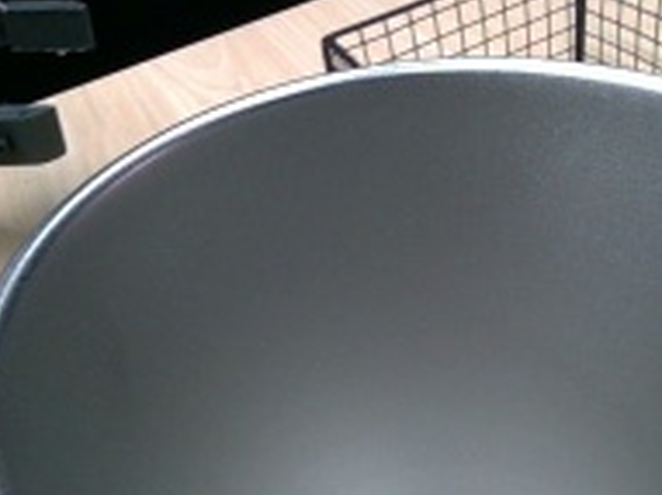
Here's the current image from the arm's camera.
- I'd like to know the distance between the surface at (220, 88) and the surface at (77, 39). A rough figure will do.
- 13 cm
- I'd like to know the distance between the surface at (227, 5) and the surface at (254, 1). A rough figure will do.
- 4 cm
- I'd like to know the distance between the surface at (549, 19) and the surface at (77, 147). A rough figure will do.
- 31 cm
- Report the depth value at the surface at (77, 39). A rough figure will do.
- The depth is 38 cm.
